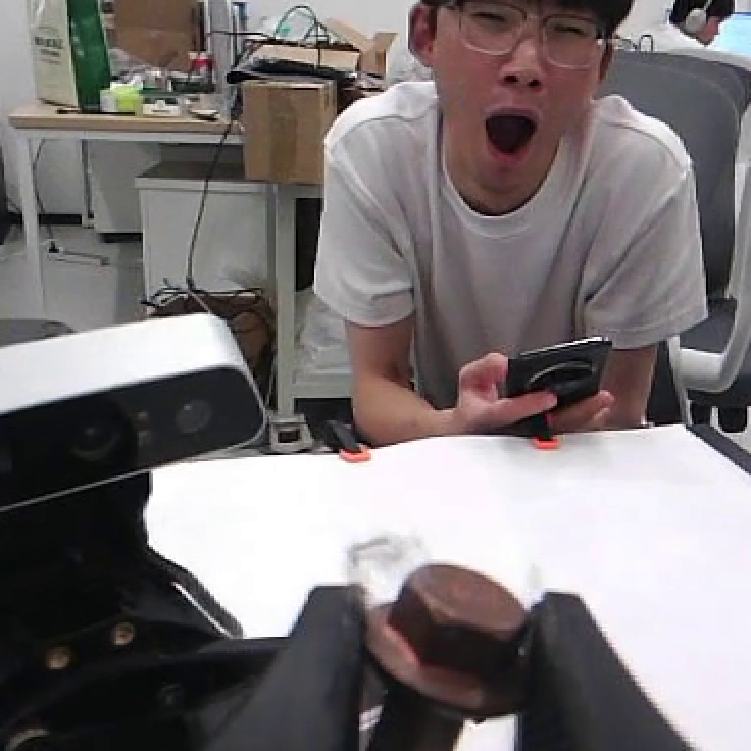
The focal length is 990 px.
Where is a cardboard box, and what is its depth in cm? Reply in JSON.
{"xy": [158, 23], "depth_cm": 274.6}
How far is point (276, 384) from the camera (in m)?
2.054
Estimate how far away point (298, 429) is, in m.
2.051
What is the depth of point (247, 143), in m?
1.832
